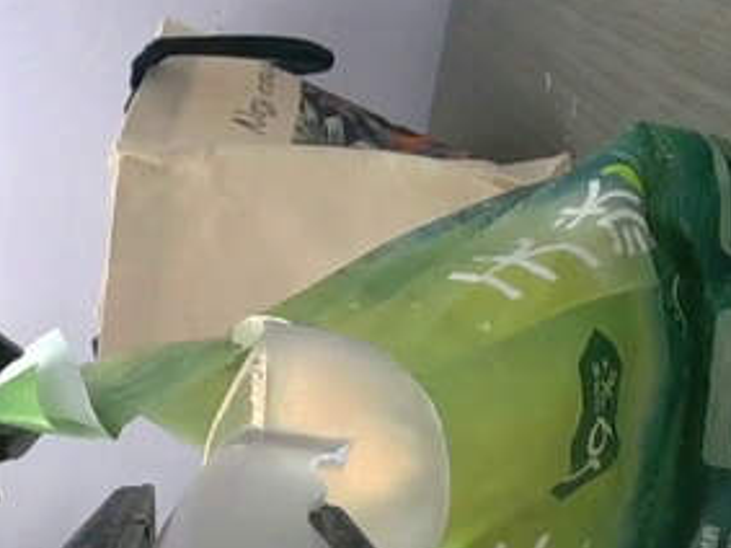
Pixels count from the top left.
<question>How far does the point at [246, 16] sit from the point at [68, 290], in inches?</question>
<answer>11.5 in</answer>
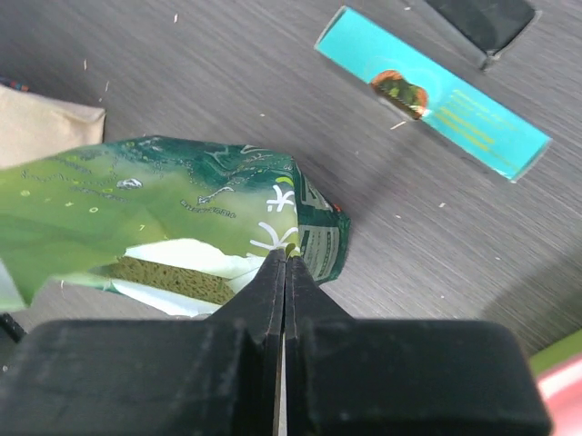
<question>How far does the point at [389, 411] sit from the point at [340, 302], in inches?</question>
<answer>12.9 in</answer>
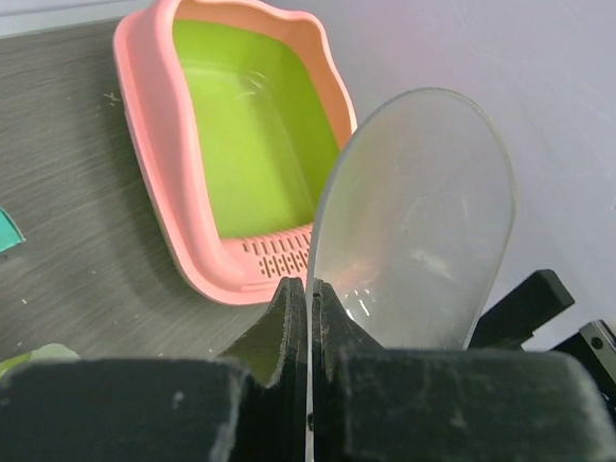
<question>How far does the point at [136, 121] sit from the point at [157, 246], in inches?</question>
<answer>5.6 in</answer>
